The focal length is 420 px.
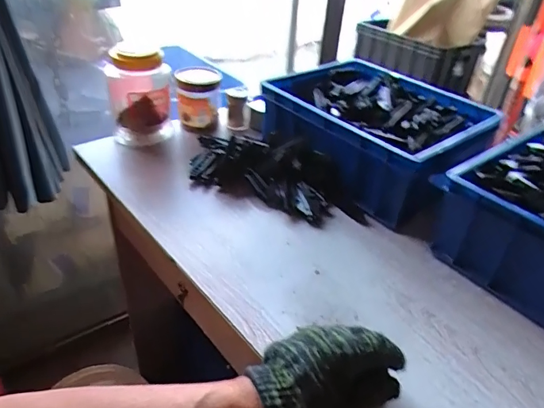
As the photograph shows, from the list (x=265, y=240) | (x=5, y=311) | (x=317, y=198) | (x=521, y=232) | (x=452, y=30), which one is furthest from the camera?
(x=452, y=30)

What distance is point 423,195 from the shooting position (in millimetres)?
649

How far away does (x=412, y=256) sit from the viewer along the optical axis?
0.592m

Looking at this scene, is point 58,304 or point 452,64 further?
point 452,64

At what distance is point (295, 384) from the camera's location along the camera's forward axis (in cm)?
37.5

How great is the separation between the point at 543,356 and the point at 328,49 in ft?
3.580

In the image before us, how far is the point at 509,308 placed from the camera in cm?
52.3

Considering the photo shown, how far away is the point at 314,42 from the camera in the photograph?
4.778 feet

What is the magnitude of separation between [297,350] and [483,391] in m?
0.205

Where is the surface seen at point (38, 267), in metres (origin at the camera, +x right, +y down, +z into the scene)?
(-0.705, 0.193, 1.280)

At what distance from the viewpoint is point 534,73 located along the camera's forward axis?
5.604 feet

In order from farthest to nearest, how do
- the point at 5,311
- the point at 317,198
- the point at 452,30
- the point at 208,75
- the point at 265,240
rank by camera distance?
the point at 452,30 → the point at 5,311 → the point at 208,75 → the point at 317,198 → the point at 265,240

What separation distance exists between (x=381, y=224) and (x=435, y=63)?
195.5 centimetres

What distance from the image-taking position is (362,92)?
2.733 ft

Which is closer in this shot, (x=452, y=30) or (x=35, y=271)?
(x=35, y=271)

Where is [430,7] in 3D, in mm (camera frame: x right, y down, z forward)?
(855, -1062, 2297)

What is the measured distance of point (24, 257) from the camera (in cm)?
124.1

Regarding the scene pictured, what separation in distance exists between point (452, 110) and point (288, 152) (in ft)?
0.988

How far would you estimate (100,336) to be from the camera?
126.4 centimetres

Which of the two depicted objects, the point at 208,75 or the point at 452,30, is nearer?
the point at 208,75

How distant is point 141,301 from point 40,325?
287 millimetres

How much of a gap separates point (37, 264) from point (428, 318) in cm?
117.7

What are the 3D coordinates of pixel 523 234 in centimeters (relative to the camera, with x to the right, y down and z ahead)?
(28.6, 3.5, 48.3)
